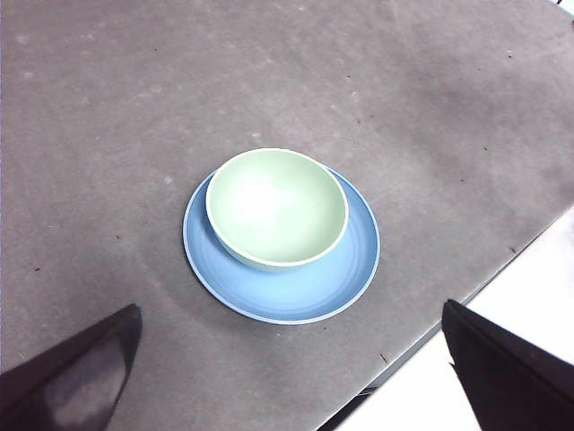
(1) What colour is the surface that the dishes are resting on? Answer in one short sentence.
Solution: The surface is a dark brownish grey.
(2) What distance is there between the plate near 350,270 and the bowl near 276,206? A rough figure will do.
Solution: 11 centimetres.
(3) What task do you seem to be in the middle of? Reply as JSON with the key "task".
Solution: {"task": "stacking or unstacking a bowl and a plate"}
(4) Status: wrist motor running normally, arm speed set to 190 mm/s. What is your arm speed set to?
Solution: 190 mm/s
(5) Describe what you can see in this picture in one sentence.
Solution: A pale green bowl sits on a blue plate on a dark brownish-grey surface, with the dark tips of a gripper at the lower corners and a bright white area at the lower right.
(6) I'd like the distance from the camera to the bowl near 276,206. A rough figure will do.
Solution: 45 centimetres.
